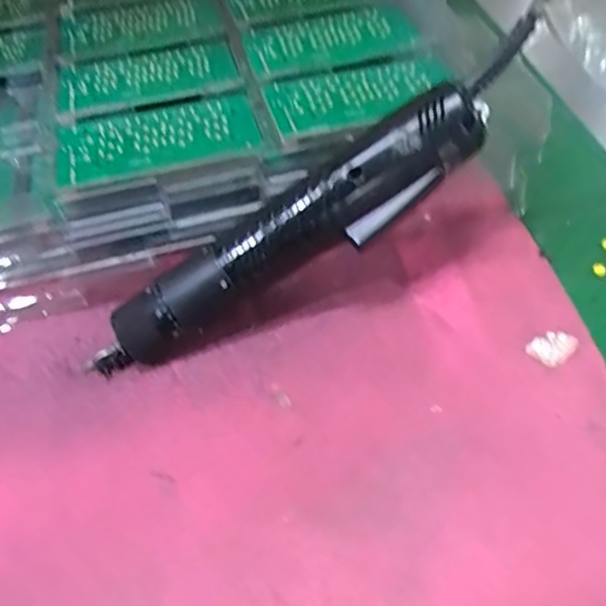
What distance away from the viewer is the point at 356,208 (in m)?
0.294

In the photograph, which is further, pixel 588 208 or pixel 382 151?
pixel 588 208

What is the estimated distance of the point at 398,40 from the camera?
39.1 centimetres

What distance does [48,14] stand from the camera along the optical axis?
1.489 ft

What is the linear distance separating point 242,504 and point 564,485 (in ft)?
0.441

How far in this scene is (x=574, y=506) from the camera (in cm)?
25.8

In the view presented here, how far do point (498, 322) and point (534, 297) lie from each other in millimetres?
24

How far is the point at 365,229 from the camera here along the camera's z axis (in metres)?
0.297

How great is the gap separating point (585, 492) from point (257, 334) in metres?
0.166

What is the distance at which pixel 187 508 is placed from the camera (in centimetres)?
27.5

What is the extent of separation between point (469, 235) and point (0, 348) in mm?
257

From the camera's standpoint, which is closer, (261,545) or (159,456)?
(261,545)

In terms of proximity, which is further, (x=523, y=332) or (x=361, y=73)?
(x=361, y=73)

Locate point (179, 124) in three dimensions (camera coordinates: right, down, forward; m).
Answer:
(-0.068, -0.098, 0.352)

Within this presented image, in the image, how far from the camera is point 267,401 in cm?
30.2

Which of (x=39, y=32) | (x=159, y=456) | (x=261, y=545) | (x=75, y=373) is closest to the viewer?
(x=261, y=545)

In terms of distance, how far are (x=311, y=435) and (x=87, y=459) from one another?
103 mm

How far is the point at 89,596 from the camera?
25.6 cm

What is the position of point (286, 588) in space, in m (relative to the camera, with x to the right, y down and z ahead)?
(-0.007, 0.112, 0.252)

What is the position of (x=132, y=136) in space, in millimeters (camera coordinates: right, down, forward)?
(-93, -91, 347)

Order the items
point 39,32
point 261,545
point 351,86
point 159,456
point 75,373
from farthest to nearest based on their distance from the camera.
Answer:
point 39,32 > point 351,86 > point 75,373 > point 159,456 > point 261,545

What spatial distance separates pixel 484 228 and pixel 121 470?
0.230m

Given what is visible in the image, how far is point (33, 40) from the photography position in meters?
0.437
